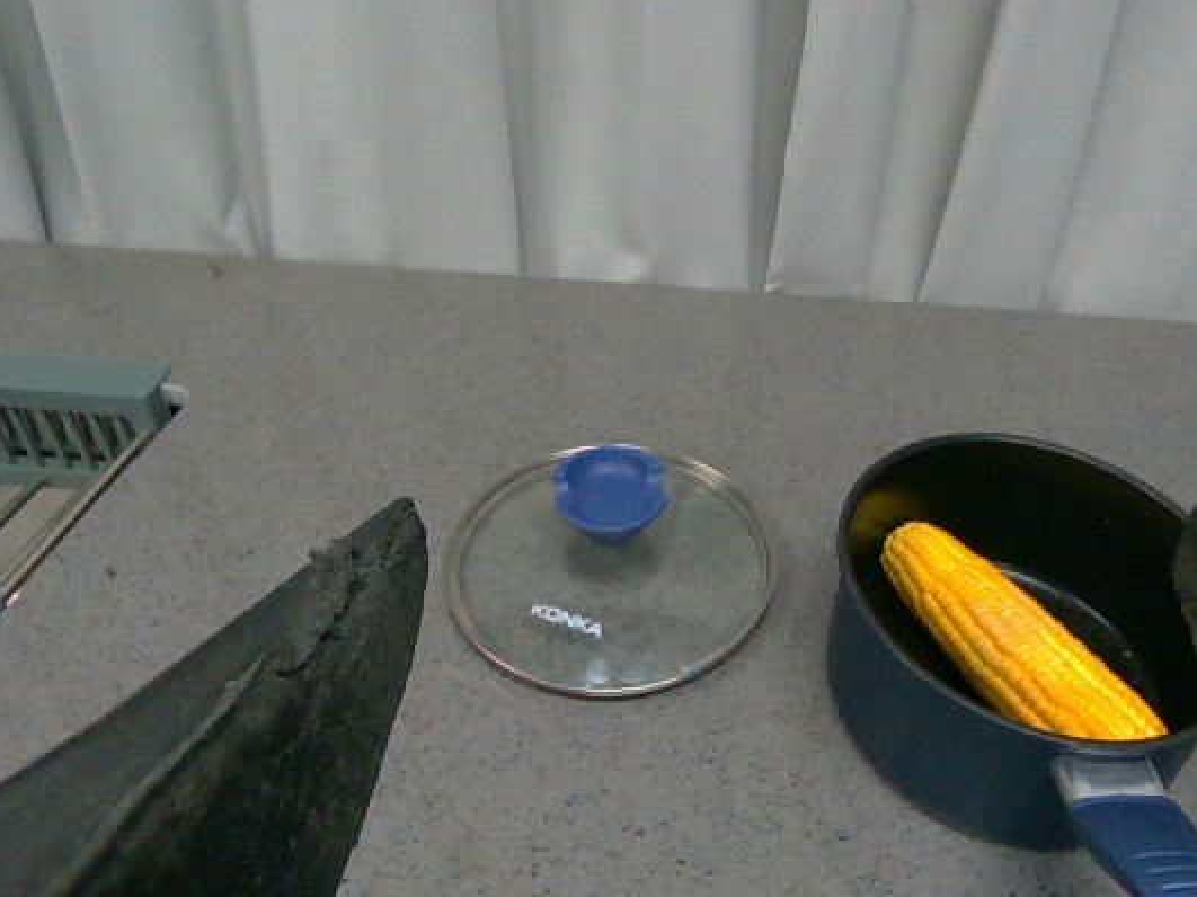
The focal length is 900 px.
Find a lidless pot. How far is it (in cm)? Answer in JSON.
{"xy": [1085, 537], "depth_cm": 44.5}
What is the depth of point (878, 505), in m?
0.428
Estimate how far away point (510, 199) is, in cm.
69.8
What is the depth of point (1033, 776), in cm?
32.6
